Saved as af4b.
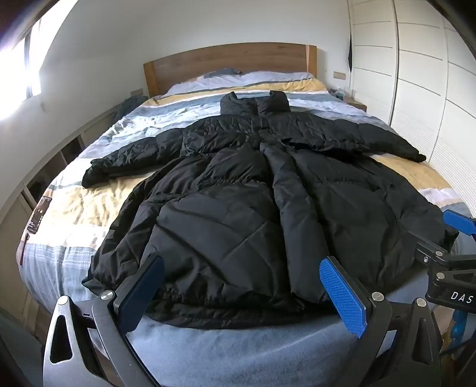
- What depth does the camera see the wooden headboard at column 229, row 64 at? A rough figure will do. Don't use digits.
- One hundred forty-eight centimetres.
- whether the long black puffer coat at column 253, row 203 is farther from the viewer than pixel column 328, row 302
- Yes.
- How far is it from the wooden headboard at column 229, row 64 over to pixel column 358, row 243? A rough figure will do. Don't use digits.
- One hundred ninety-eight centimetres.
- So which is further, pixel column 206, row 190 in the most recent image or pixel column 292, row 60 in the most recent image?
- Pixel column 292, row 60 in the most recent image.
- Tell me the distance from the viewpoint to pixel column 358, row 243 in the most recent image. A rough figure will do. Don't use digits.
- Eighteen centimetres.
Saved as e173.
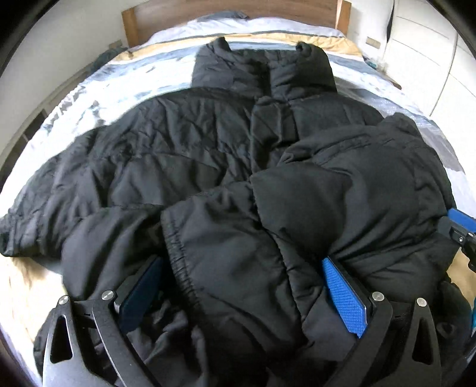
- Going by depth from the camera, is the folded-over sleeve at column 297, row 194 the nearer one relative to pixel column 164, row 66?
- Yes.
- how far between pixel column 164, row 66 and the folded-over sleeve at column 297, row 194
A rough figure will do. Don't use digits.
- Seventy centimetres.
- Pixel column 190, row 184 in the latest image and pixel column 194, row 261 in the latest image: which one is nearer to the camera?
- Pixel column 194, row 261 in the latest image.
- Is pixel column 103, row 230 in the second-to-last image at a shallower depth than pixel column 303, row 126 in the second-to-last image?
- Yes.
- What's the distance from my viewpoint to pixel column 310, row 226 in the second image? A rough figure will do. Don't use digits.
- Ten centimetres.
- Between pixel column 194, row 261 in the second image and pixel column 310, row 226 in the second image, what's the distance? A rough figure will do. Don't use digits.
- Seven centimetres.
